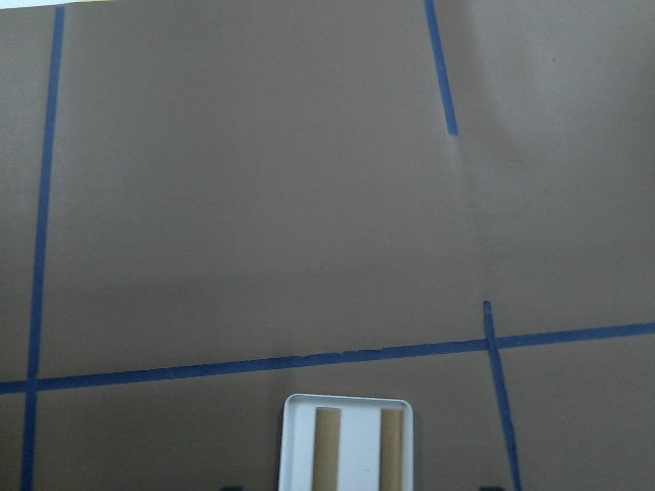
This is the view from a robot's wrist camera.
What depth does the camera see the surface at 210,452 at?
39.3 centimetres
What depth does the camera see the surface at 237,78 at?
49.0 centimetres
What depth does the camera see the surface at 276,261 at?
43.8 centimetres
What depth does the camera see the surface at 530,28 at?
50.8 centimetres
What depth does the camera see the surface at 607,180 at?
46.0 centimetres
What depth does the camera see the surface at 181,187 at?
45.7 centimetres
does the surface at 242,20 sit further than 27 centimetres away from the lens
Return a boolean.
True
